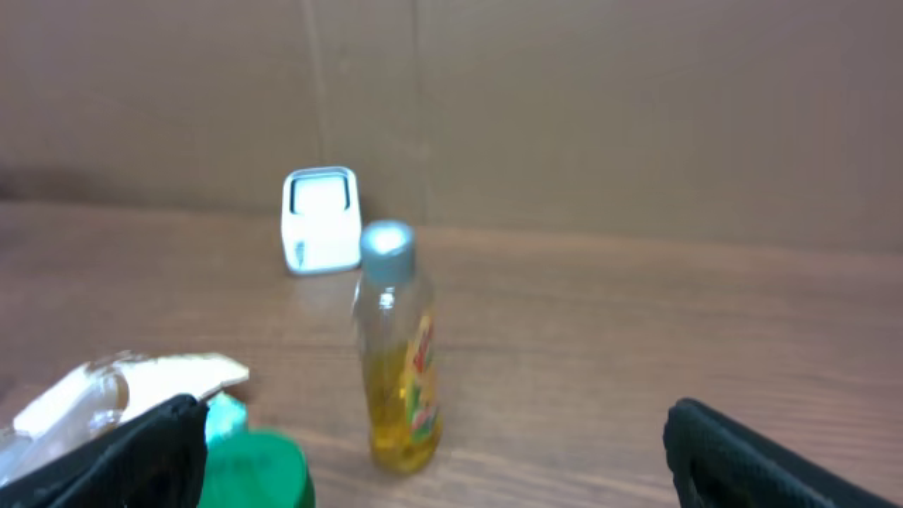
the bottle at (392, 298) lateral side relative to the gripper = left
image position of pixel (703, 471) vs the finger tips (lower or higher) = lower
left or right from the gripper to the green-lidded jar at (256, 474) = left
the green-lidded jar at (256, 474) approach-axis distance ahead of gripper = 3.0 in
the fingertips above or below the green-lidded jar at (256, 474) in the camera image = above
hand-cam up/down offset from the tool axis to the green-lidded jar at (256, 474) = 4.3 in down
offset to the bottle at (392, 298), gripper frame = 1.2 in left, then 2.2 in down, then 5.8 in forward
